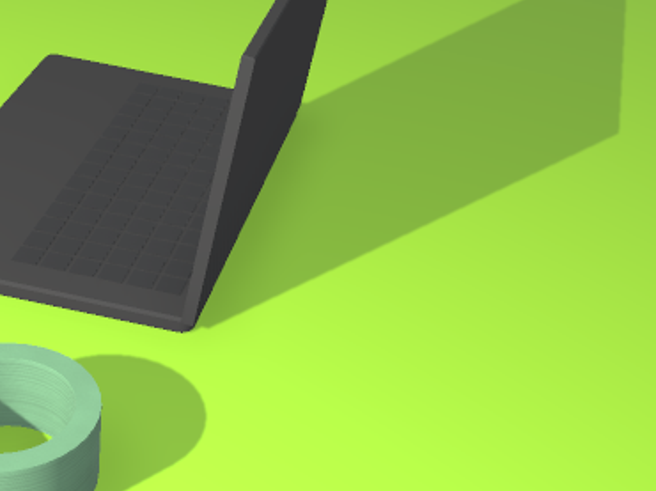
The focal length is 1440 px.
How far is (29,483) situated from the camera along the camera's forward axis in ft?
2.399

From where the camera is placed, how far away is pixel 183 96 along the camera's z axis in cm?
113.6

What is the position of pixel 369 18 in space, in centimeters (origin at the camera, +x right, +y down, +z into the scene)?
(3.9, -21.1, 133.0)

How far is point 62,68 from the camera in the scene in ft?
3.791

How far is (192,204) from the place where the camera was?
3.304 feet

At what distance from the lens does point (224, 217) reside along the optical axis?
88.1cm

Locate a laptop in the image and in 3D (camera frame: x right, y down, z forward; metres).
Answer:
(121,172), at (-0.147, -0.052, 1.032)

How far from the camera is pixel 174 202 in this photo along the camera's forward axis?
1.006 metres

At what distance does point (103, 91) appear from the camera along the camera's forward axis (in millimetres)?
1131

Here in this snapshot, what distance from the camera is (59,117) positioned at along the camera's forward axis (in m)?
1.089
